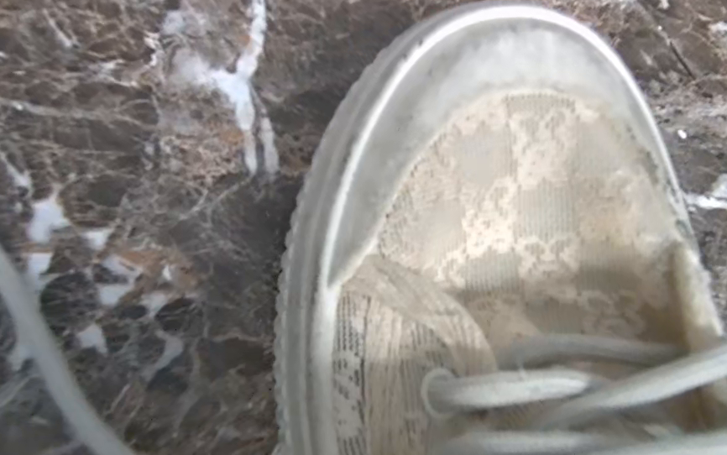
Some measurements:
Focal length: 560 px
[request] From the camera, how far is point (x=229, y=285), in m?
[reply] The depth is 0.149 m.
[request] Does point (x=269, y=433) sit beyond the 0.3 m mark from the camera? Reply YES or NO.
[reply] NO.
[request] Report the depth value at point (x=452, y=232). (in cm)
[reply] About 12.0 cm from the camera.
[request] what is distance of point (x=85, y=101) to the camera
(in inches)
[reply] Its depth is about 6.1 in.
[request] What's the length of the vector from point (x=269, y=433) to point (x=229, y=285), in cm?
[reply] That's roughly 3.7 cm.
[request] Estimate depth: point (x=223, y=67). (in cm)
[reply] The camera is 16.8 cm from point (x=223, y=67).
